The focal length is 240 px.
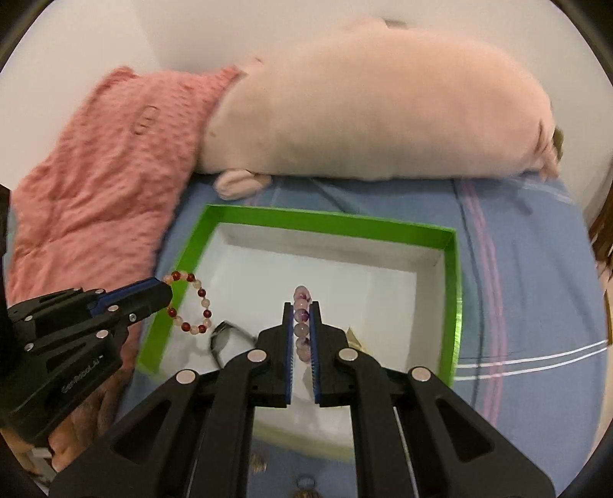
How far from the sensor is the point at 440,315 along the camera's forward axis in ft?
0.608

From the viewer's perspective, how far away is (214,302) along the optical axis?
0.900 feet

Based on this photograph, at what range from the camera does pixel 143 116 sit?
0.897ft

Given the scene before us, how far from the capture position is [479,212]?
26.7cm

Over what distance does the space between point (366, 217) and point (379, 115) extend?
13.3cm

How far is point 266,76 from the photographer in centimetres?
28.6

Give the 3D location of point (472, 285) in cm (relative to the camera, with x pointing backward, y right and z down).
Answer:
(-22.1, 19.8, 4.1)

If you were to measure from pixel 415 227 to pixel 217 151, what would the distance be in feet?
1.027

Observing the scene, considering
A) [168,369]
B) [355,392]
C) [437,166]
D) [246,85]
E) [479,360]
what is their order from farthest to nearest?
[246,85] → [437,166] → [168,369] → [479,360] → [355,392]

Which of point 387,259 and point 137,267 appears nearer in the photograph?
point 387,259

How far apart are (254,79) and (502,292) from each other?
46.2 cm

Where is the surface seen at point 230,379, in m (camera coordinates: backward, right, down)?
(-0.065, -0.023, 0.041)

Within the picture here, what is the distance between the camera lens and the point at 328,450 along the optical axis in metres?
0.150

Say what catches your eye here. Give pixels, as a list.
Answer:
- pale purple bead bracelet (302, 318)

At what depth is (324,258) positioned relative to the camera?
0.276m

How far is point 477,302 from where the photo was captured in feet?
0.686

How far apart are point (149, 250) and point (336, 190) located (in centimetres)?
29.3

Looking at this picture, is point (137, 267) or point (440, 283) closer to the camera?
point (440, 283)
